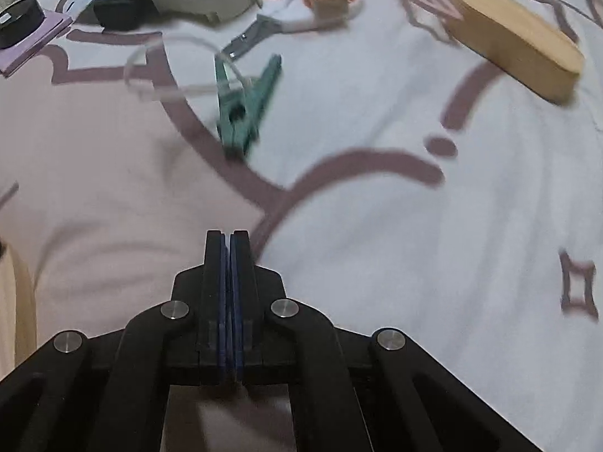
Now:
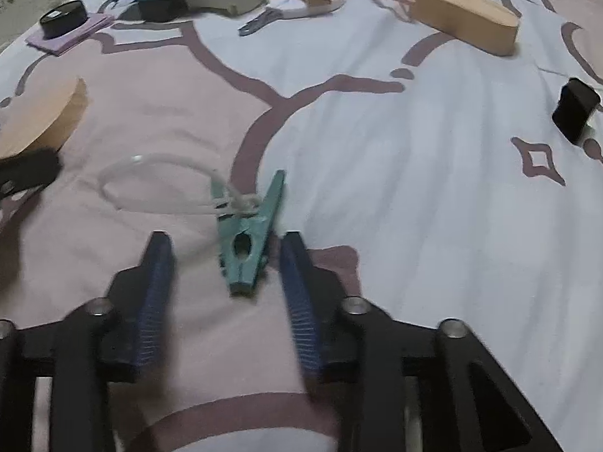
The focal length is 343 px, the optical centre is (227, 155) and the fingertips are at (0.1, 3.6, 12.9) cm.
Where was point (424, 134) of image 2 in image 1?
[462, 261]
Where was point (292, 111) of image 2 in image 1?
[291, 208]
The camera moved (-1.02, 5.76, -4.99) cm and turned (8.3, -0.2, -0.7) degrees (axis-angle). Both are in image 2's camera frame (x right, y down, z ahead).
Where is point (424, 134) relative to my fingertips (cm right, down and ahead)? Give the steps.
In image 1: (462, 261)
Lens distortion: too large to triangulate
Depth: about 13.4 cm
Right of the camera: about 8.8 cm
Down from the camera: about -1.0 cm
From the fingertips = (right, down, depth) - fingertips = (8.8, -1.0, 13.4) - (0.1, 3.6, 12.9) = (8.7, -4.6, 0.5) cm
Between the fingers? no
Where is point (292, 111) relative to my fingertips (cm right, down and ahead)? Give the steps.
In image 1: (291, 208)
Lens distortion: small
Without the rotation = (291, 208) rotated by (-8.3, 0.2, 0.7) degrees = (293, 261)
Parallax in y = 261 - 111 = 150 px
Pixels from centre = 261 - 155 = 106 px
Depth = (focal length * move down - pixels from centre * move ahead) / parallax = (343 * 5.76 - 106 * (-4.99)) / 150 = (1975.68 - (-528.94)) / 150 = 2504.62 / 150 = 16.7 cm
Right of the camera = (x - centre x) * depth / focal length = (292 - 227) * 16.7 / 343 = 3.2 cm
Down from the camera = (y - centre y) * depth / focal length = (111 - 155) * 16.7 / 343 = -2.1 cm
From the fingertips = (right, down, depth) - fingertips = (3.2, -2.1, 16.7) - (0.1, 3.6, 12.9) = (3.1, -5.7, 3.8) cm
Between the fingers? no
